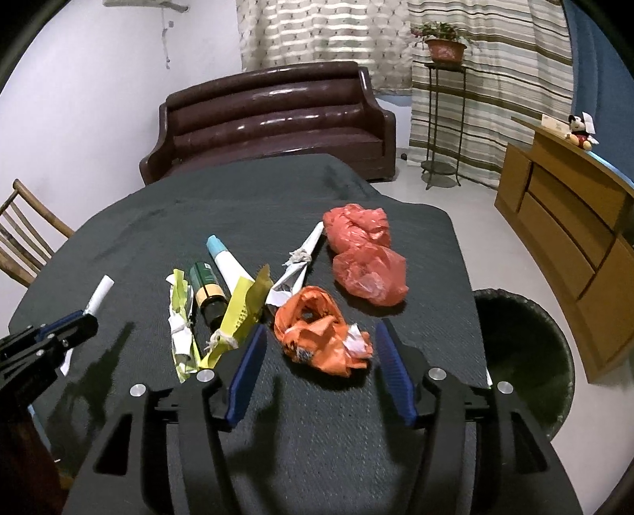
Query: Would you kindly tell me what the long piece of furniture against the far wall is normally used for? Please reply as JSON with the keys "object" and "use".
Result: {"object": "sofa", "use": "sitting and relaxing"}
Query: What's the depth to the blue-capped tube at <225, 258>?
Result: 0.211 metres
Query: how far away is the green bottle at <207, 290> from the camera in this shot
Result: 0.166 metres
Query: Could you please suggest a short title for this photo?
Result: Gripper over a cluttered table
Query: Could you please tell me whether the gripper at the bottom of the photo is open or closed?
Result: The gripper is open.
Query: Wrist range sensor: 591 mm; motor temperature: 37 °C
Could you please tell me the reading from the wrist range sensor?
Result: 591 mm
